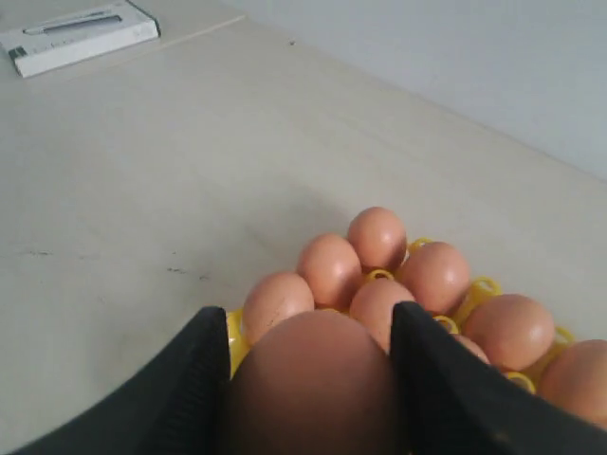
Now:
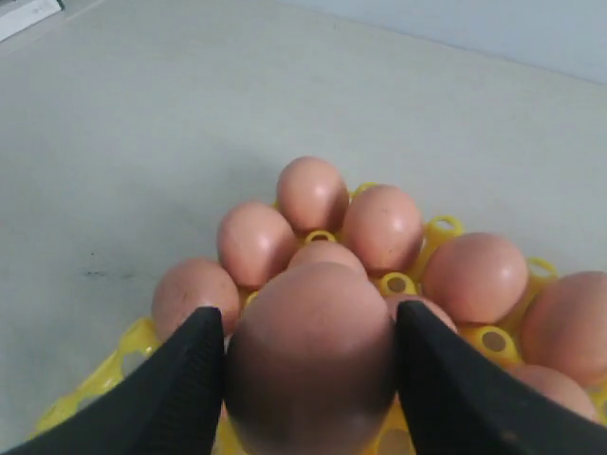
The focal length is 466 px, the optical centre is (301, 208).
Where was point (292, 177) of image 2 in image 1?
[364, 222]
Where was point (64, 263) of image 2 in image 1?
[150, 258]
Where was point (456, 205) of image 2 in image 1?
[490, 271]
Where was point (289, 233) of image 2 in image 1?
[359, 267]
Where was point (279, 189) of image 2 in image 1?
[351, 229]
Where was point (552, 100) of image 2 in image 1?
[581, 198]
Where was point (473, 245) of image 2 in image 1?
[511, 305]
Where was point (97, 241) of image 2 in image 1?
[178, 243]
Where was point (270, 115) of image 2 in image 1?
[335, 163]
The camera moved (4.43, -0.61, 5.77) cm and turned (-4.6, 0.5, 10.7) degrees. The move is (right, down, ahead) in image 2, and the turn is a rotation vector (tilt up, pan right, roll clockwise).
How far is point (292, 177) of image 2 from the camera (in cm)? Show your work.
Match in image 1: (364, 222)
Lens distortion: small
With the camera's turn undone = (364, 222) rotated by (4.6, -0.5, -10.7) degrees = (358, 173)
Disparity in x = 358 - 292 = 66 px
Pixels from centre = 358 - 301 = 57 px
Depth = (focal length × move right - pixels from centre × move ahead) / disparity = (466 × 4.43 - 57 × 5.77) / 66 = (2064.38 - 328.89) / 66 = 1735.49 / 66 = 26.3 cm
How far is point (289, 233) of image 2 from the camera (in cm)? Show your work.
Match in image 1: (359, 267)
Lens distortion: small
With the camera's turn undone = (359, 267) rotated by (4.6, -0.5, -10.7) degrees = (361, 218)
Disparity in x = 361 - 289 = 72 px
Pixels from centre = 361 - 301 = 60 px
Depth = (focal length × move right - pixels from centre × move ahead) / disparity = (466 × 4.43 - 60 × 5.77) / 72 = (2064.38 - 346.2) / 72 = 1718.18 / 72 = 23.9 cm
